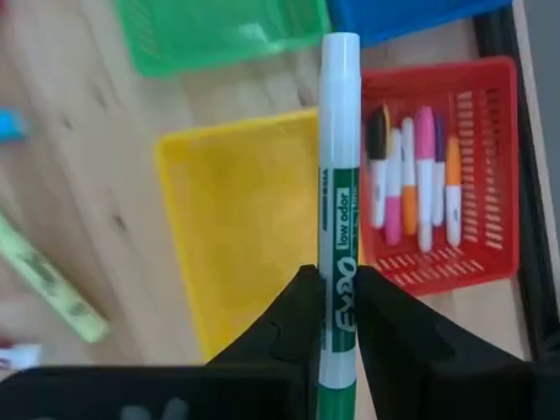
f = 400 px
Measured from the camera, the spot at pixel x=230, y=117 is 11.4 inches away.
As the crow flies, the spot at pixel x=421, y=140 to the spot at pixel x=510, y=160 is 2.4 inches.
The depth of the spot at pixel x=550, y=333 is 13.4 inches.
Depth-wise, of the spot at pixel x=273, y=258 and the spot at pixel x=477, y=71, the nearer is the spot at pixel x=477, y=71.
